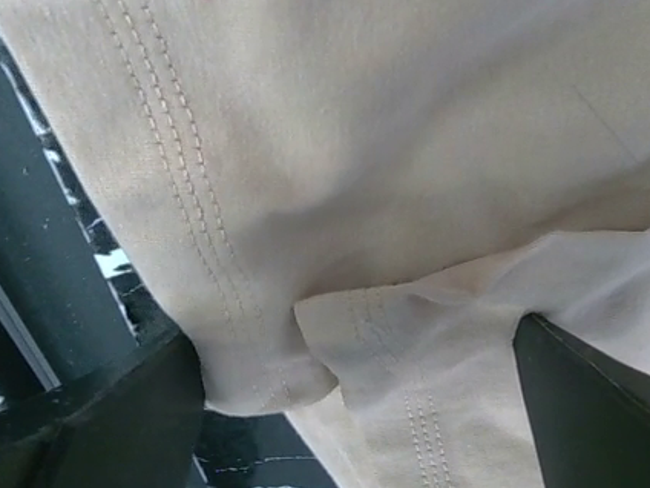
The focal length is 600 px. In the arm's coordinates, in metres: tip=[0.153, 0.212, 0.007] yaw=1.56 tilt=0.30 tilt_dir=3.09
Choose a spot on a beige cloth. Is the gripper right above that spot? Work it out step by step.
Beige cloth: at (374, 118)
Spot straight below the gripper: (362, 327)
Offset right in the image ≈ 0.003 m
Offset up in the image ≈ 0.059 m
Image right, in the arm's axes = (cos(yaw), sin(yaw)) = (cos(1.56), sin(1.56)) = (0.011, 1.000)
Image up, in the arm's axes = (-sin(yaw), cos(yaw)) = (-1.000, 0.011)
Move = offset right · image right + offset up · image up = 0.003 · (0.011, 1.000) + 0.059 · (-1.000, 0.011) = (-0.059, 0.004) m
New position = tip + move = (0.153, 0.212) + (-0.059, 0.004) = (0.094, 0.216) m
Length of the move = √((-0.059)² + 0.004²) = 0.059 m
Lined up (within 0.02 m)? 0.059 ≥ 0.02, so no
